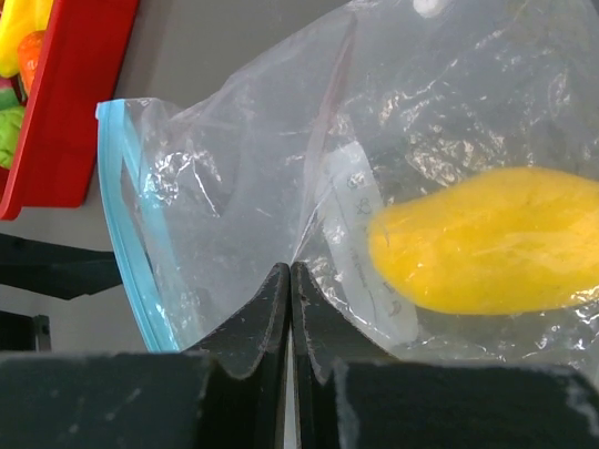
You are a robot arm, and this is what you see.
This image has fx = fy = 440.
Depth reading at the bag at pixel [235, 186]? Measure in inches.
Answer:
~12.7 inches.
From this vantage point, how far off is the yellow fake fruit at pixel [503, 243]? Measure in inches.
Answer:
~7.8 inches.
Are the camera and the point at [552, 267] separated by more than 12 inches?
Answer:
No.
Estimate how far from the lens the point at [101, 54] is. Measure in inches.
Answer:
~15.8 inches.
